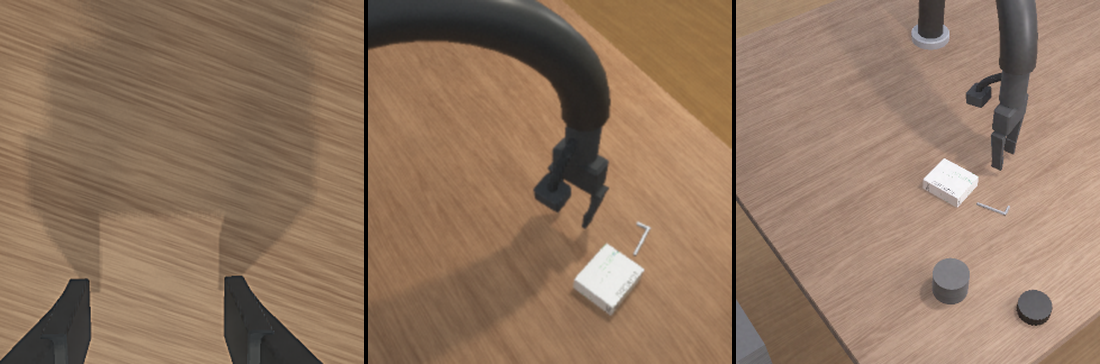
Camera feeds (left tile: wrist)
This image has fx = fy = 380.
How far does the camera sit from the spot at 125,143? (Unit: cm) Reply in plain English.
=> The range from the camera to the spot at 125,143 is 13.5 cm.
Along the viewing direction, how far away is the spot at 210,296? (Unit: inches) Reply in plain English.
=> The estimated depth of the spot at 210,296 from the camera is 5.8 in.
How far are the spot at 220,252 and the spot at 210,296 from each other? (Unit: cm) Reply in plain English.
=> The actual distance between the spot at 220,252 and the spot at 210,296 is close to 1.8 cm.
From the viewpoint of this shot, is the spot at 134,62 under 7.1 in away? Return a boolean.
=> true
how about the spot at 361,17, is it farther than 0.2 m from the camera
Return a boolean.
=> false
